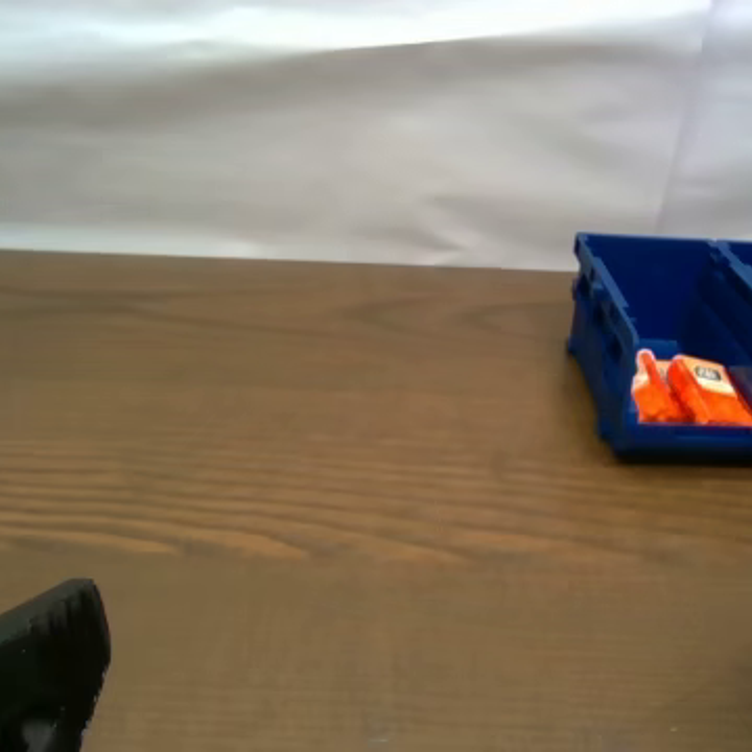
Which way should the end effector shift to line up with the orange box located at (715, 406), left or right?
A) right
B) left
A
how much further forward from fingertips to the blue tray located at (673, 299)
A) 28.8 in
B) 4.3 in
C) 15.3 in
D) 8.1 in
C
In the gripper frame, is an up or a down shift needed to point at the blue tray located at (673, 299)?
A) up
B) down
B
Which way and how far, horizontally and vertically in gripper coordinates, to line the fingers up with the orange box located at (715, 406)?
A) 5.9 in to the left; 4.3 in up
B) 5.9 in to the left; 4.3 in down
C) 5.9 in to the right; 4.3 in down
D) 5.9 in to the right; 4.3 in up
C
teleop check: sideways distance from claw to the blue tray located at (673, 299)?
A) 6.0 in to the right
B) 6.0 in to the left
A
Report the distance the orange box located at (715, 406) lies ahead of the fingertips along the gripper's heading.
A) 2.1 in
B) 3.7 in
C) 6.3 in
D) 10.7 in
D
